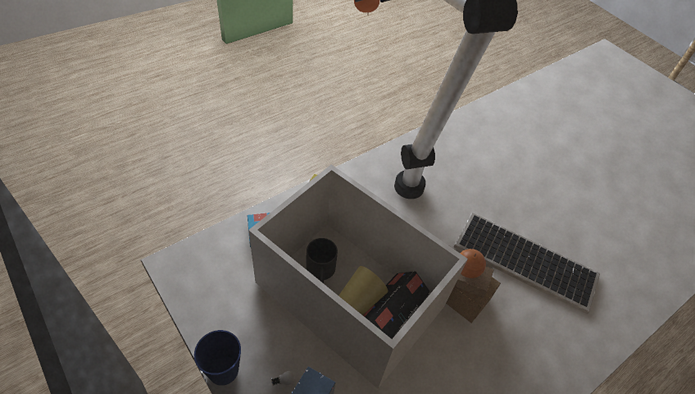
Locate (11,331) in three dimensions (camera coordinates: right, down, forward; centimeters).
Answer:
(-116.8, 46.6, 173.5)

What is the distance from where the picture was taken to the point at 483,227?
1352mm

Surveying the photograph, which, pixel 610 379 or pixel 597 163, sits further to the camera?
pixel 610 379

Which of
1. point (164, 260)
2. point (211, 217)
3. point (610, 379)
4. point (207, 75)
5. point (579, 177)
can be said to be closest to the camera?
point (164, 260)

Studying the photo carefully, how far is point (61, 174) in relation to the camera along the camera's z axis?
2.185 metres

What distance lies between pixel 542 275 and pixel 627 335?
0.764 ft

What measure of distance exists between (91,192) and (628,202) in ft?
6.685

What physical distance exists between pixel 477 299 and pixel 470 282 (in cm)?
4.4

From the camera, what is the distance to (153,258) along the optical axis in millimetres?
1227

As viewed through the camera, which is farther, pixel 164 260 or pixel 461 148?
pixel 461 148

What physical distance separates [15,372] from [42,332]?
131.2 cm

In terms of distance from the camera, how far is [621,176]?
1539 millimetres

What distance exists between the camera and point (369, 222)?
1.185 metres

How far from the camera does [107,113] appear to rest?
2.443 meters

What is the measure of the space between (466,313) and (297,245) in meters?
0.442

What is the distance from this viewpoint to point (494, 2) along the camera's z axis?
33.89 inches

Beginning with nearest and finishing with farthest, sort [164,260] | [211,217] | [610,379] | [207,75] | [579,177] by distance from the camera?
[164,260]
[579,177]
[610,379]
[211,217]
[207,75]

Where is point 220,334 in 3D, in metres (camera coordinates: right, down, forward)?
(-0.262, 0.282, 1.025)

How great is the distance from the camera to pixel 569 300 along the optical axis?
4.036 feet

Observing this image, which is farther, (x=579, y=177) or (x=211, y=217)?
(x=211, y=217)

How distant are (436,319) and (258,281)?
43.3 cm

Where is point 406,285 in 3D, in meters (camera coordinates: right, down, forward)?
(0.134, 0.199, 1.125)

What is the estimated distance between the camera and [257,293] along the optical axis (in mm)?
1191
